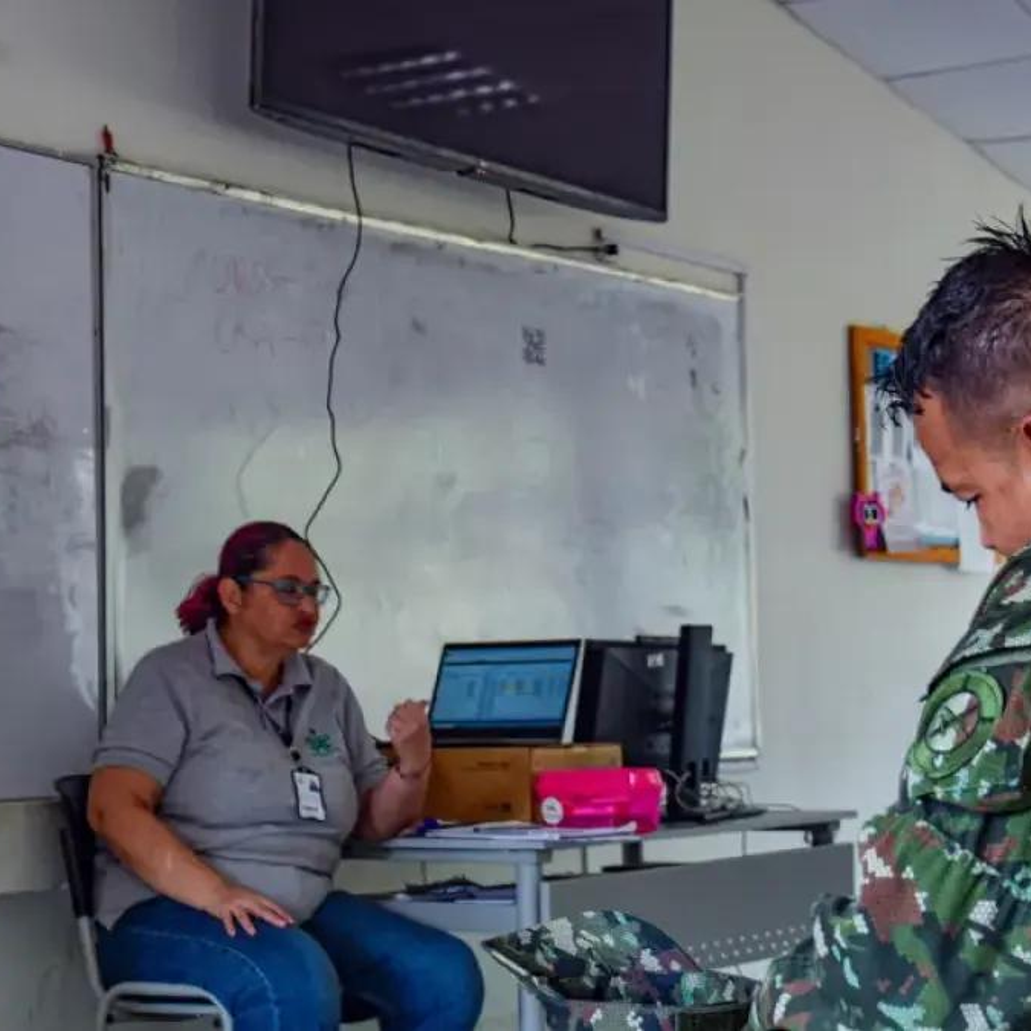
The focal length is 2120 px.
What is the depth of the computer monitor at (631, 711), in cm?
395.1
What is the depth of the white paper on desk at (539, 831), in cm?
343.8
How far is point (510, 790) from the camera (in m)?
3.682
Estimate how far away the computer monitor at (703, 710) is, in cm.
398.6
